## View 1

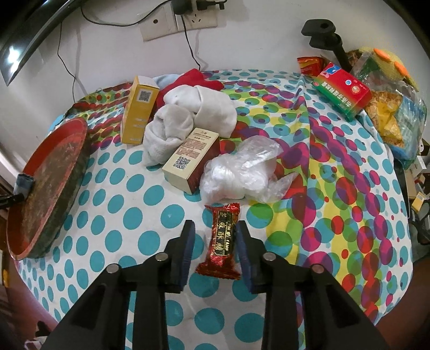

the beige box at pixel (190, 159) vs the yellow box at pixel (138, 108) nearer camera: The beige box
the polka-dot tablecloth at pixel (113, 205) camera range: 0.168 m
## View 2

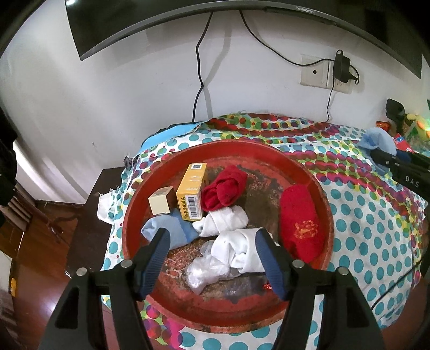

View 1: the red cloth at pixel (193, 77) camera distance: 0.204 m
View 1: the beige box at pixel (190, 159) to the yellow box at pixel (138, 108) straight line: 0.103 m
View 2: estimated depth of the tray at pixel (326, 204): 0.209 m
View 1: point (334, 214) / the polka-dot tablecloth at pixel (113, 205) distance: 0.242 m
